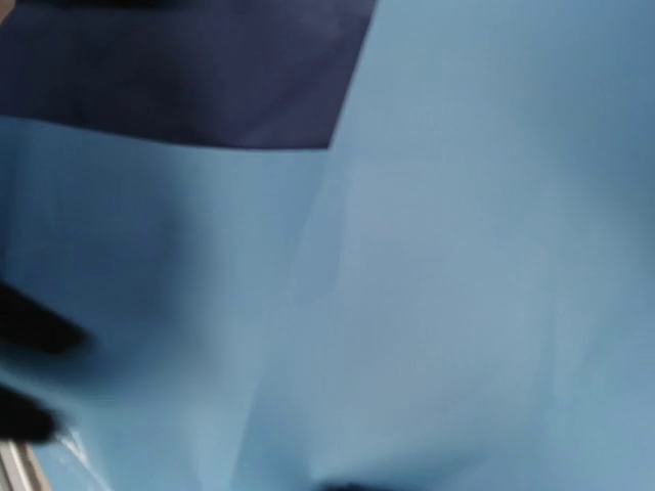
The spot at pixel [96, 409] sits 12.2 cm from the camera.
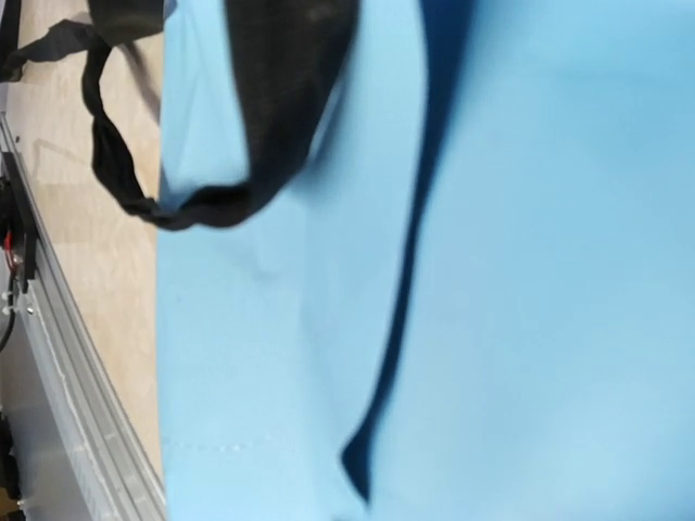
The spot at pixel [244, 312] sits 17.5 cm from the camera.
